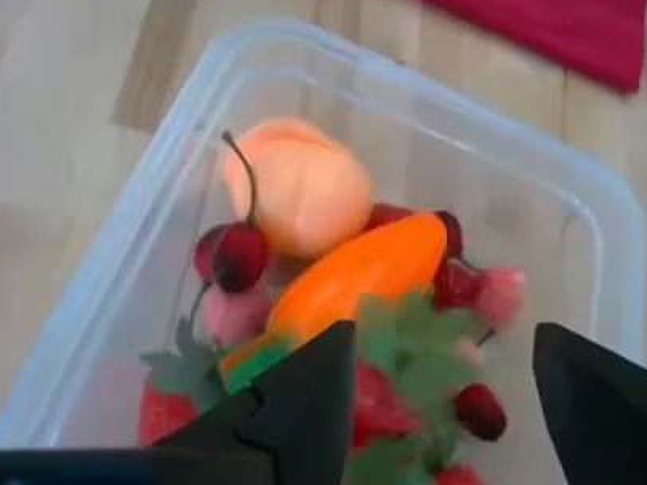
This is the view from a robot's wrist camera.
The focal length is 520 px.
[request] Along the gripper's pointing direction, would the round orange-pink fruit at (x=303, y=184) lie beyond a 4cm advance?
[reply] yes
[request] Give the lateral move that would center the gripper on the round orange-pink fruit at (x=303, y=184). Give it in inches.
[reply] left by 1.9in
